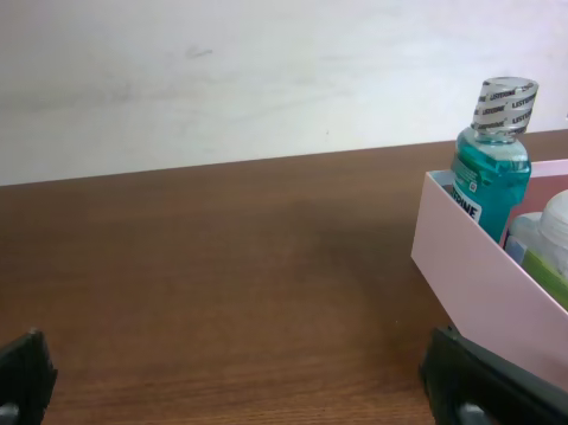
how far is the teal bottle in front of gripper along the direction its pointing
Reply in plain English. 6.7 inches forward.
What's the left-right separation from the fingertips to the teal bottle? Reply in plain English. Close to 6.6 inches to the right.
